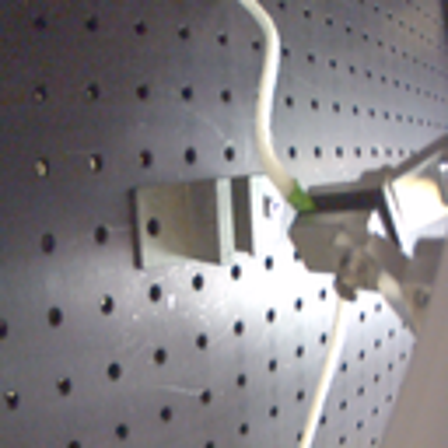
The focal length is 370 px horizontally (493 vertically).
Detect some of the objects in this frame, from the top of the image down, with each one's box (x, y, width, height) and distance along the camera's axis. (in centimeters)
1. metal bracket: [231, 175, 63, 81]; 18.1 cm
2. metal bracket: [133, 178, 101, 92]; 18.3 cm

